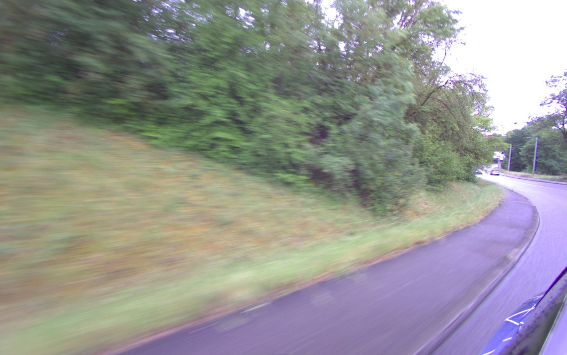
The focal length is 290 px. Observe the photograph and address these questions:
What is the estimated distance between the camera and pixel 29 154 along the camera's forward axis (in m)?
5.29

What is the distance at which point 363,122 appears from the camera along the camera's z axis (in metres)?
9.83

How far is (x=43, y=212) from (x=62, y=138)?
273 cm

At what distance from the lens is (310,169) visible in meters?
8.94

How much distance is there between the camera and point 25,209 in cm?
429

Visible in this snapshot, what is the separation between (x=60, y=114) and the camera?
719 centimetres

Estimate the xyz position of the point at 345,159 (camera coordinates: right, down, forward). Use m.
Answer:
(1.88, -0.40, 8.31)

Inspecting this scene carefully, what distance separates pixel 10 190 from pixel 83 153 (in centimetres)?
171

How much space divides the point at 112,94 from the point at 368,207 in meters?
7.82

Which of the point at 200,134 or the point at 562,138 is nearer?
the point at 200,134

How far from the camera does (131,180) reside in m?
5.82

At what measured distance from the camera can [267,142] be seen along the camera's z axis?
28.7ft

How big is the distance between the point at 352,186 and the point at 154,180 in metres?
6.05

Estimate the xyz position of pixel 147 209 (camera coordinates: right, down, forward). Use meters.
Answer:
(-2.35, 0.61, 5.21)

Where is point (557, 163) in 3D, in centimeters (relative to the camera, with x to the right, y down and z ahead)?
(5937, -227, 6274)

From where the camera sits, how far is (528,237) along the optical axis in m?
6.79

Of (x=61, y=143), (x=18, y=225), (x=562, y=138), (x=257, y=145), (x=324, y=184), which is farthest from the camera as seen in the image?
(x=562, y=138)

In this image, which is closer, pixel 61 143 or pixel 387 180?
pixel 61 143

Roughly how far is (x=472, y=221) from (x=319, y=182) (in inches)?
161

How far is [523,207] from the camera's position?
12400 mm

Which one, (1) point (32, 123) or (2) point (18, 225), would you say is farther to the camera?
(1) point (32, 123)

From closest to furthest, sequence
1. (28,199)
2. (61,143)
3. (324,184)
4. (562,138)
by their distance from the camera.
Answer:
1. (28,199)
2. (61,143)
3. (324,184)
4. (562,138)

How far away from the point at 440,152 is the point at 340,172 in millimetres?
11663
